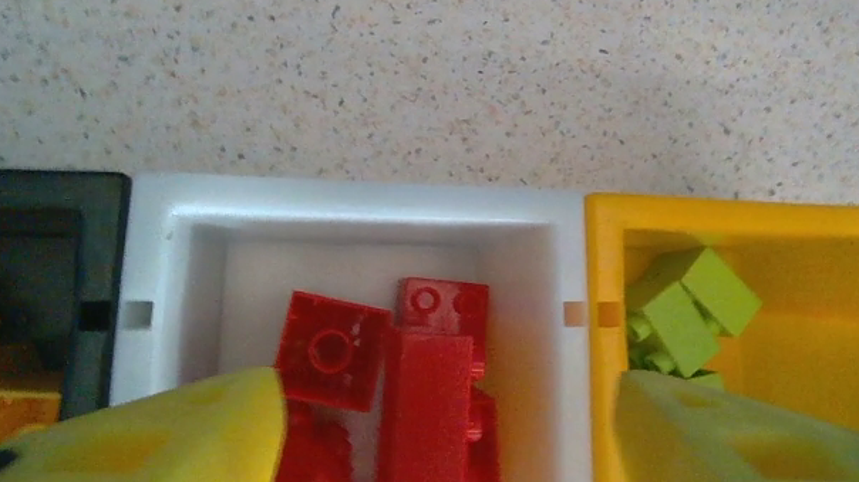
- To approach the yellow bin at x=738, y=219, should a gripper at the image's centre head left or right in the picture?
- Right.
- On which side should I place a label so it sits over the yellow bin at x=738, y=219, right or left?
- Right.
- Would cropping away the left half of the photo leave the part of the black bin at x=49, y=202 in it?
- No.
